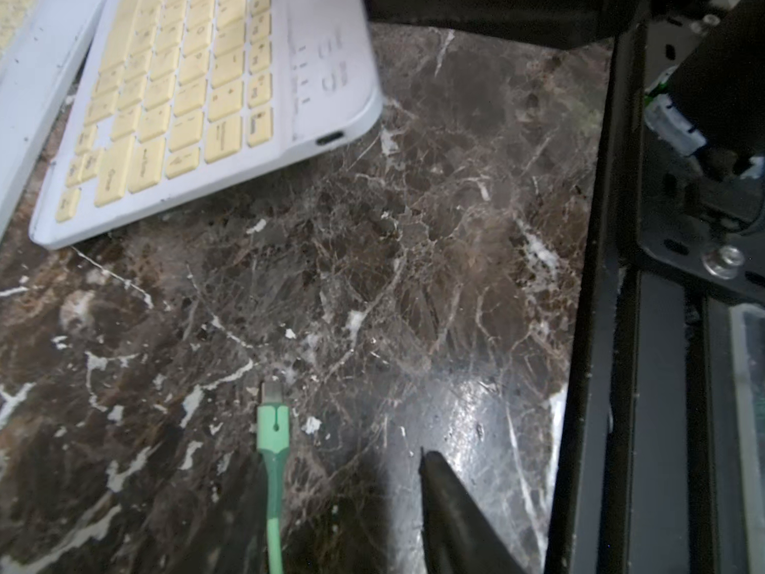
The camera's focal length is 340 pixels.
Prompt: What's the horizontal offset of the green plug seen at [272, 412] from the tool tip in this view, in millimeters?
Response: 25 millimeters to the left, more or less.

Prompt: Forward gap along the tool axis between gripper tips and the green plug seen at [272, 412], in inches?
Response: Looks like 1.0 inches.

